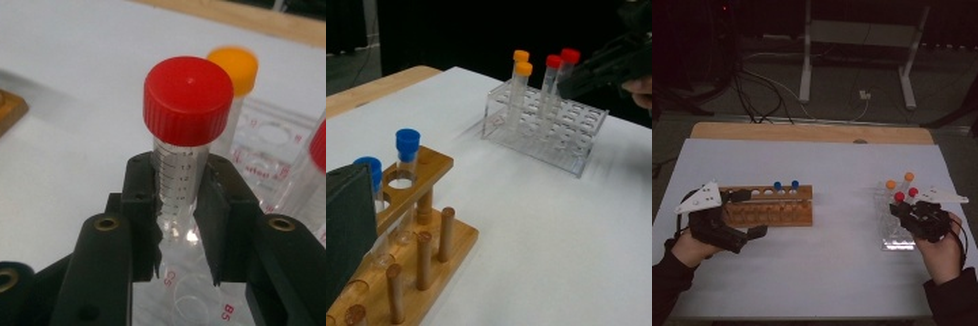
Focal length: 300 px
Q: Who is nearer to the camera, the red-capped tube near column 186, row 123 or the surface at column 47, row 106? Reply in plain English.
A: Between the red-capped tube near column 186, row 123 and the surface at column 47, row 106, the one closer to the camera is the red-capped tube near column 186, row 123.
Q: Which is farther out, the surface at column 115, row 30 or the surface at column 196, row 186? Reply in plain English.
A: Between the surface at column 196, row 186 and the surface at column 115, row 30, the one that lies farther from the camera is the surface at column 115, row 30.
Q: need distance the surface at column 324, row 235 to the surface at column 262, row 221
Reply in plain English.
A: A straight line from the surface at column 324, row 235 to the surface at column 262, row 221 would be 15.6 centimetres long.
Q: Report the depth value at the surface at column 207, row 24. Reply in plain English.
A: In this image, the depth of the surface at column 207, row 24 is roughly 36.1 centimetres.
